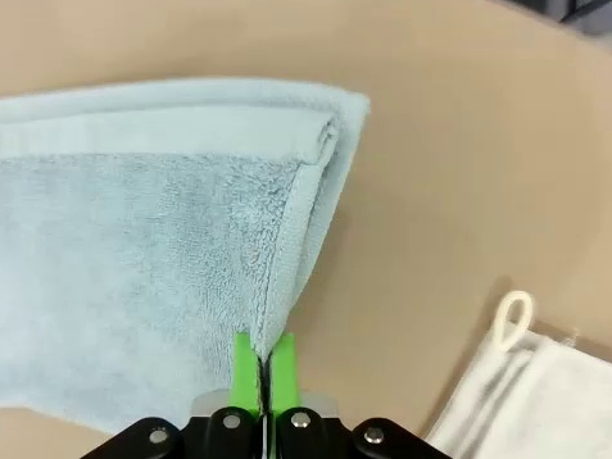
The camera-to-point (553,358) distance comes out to 25 cm.
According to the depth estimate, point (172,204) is 20 cm from the camera.
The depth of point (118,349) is 21 cm.
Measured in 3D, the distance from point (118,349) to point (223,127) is 12 cm.
